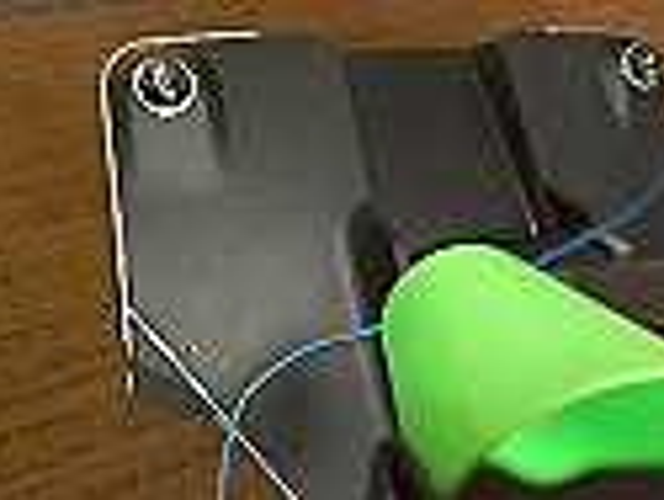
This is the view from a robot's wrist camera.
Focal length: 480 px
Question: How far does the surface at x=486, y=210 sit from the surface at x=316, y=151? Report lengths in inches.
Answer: I'd say 8.0 in.

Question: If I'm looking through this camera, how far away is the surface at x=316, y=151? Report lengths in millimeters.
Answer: I'd estimate 446 mm.

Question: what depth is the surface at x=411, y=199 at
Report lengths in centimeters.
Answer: Depth: 50.5 cm.

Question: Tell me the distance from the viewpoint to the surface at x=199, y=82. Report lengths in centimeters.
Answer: 43.5 cm from the camera.

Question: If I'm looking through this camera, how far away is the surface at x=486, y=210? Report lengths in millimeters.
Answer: 523 mm from the camera.

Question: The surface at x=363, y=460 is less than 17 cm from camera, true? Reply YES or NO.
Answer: NO

